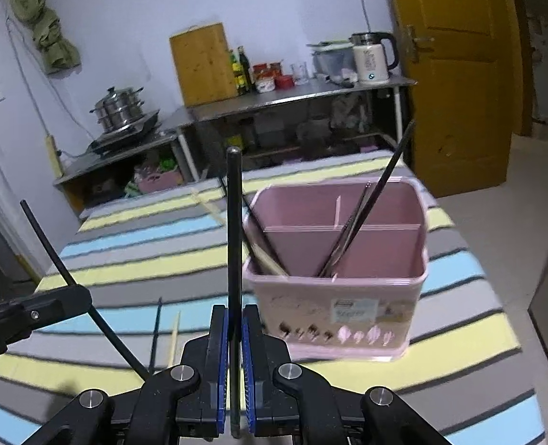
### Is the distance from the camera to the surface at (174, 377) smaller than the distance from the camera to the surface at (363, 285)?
yes

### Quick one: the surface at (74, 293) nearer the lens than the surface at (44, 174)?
yes

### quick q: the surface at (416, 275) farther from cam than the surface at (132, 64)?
no

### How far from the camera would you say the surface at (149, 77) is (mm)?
1440 mm

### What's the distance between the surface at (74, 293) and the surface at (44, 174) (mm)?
1468 mm

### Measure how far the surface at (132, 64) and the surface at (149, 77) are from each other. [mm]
139 mm

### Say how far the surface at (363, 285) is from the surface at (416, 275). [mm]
55 mm

